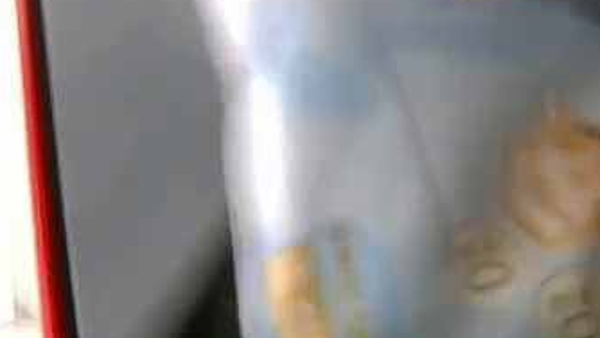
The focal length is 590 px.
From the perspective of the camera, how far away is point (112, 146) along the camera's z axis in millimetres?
227

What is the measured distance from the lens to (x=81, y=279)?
21.0 centimetres

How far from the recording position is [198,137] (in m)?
0.216

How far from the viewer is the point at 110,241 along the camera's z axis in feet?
0.695

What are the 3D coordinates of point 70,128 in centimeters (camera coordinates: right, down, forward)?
(-8.4, -1.5, 23.7)

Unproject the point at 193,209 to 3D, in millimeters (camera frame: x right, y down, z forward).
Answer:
(-35, 14, 206)

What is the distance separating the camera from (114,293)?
0.204m

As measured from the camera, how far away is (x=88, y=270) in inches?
8.28

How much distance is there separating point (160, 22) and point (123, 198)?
2.87 inches

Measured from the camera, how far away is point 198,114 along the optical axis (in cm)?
22.0

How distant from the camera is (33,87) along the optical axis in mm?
254

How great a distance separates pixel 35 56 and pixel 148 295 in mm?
121

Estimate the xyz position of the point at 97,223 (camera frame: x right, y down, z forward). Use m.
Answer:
(-0.069, 0.019, 0.216)

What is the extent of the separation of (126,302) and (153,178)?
4.3cm

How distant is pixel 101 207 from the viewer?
0.219m

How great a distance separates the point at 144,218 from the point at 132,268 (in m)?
0.018

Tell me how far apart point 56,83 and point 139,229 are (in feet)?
0.253
